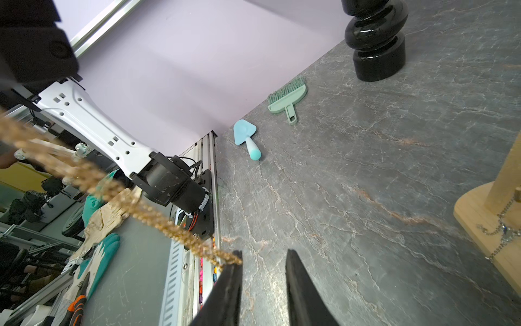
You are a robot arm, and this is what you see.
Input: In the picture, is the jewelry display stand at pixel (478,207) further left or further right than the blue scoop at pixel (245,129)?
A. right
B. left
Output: A
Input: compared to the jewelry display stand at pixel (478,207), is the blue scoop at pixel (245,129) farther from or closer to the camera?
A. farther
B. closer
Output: A
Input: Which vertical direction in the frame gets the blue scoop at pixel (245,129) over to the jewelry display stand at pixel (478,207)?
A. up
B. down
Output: B
